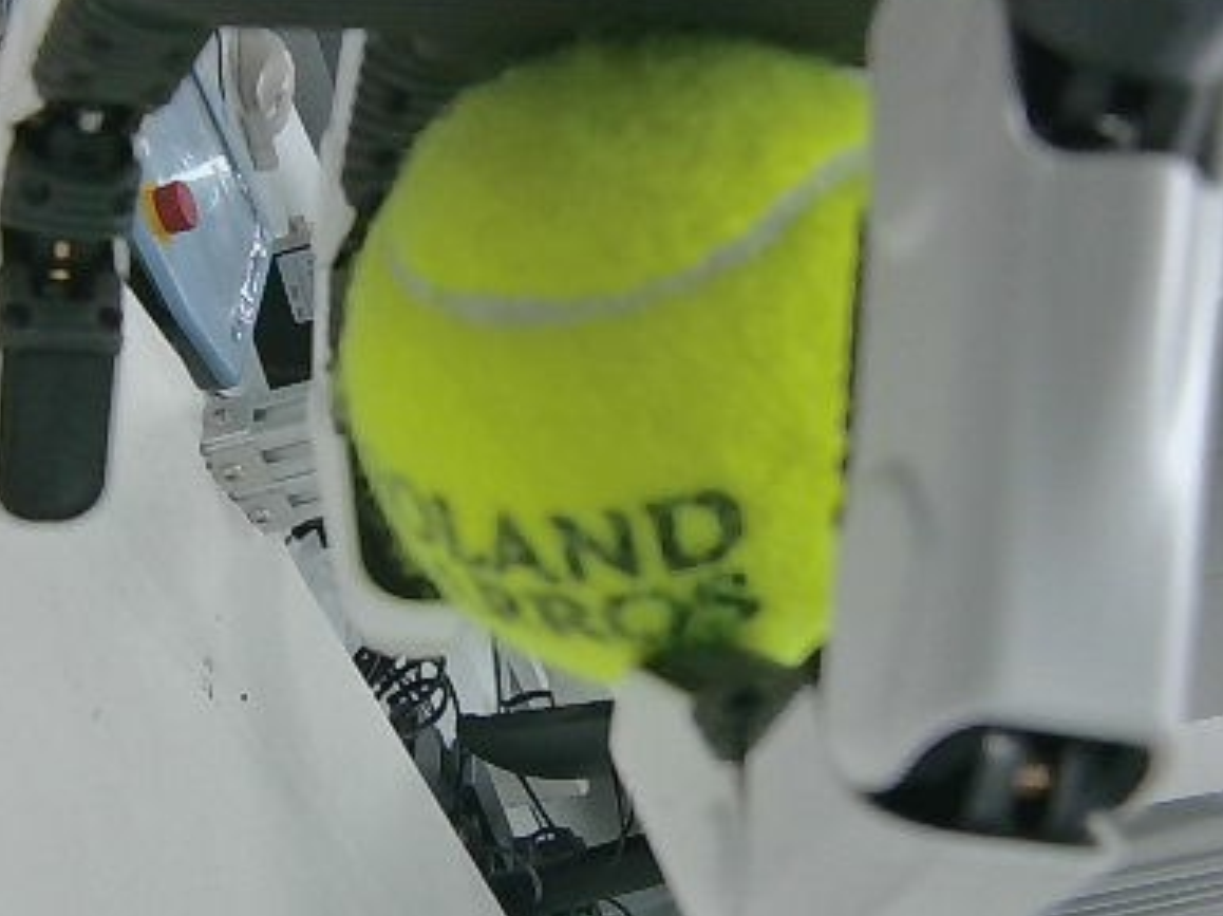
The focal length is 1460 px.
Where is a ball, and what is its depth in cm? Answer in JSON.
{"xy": [597, 331], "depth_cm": 10.9}
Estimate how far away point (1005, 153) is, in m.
0.075
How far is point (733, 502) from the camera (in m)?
0.110
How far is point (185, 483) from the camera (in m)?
0.643
